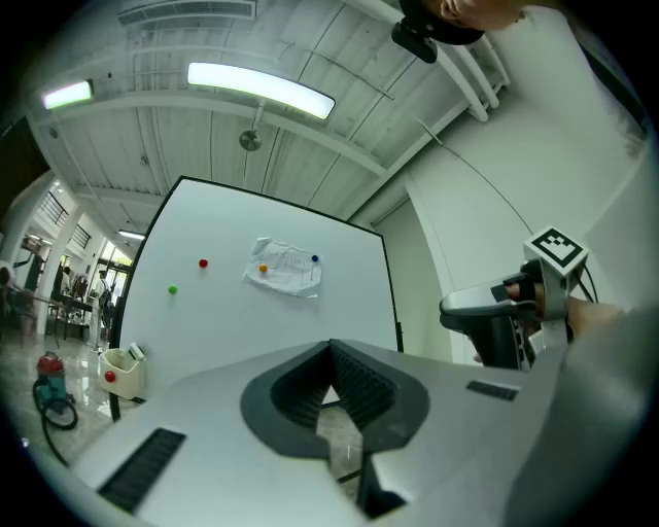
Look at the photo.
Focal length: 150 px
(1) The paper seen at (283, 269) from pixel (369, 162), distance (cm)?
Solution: Roughly 149 centimetres
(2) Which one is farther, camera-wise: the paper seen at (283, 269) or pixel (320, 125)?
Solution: Pixel (320, 125)
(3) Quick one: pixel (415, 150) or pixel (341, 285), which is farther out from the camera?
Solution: Pixel (415, 150)
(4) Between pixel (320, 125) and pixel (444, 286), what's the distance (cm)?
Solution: Roughly 179 centimetres
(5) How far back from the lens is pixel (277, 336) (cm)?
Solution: Roughly 50 centimetres
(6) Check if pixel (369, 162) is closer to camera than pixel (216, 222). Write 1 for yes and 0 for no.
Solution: 0
